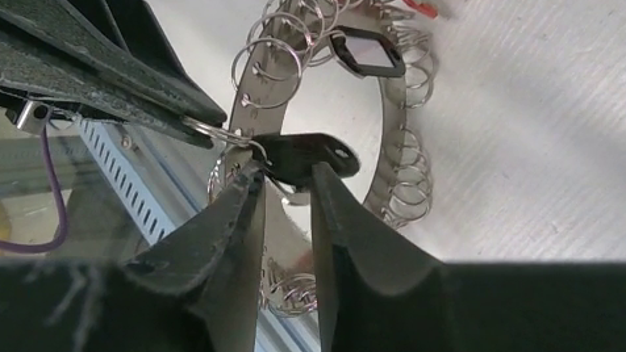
the black-headed key at pixel (314, 150) left/right from fingers: 0.3 inches to the right
the black-headed key at pixel (314, 150) distance from viewpoint: 6.6 inches
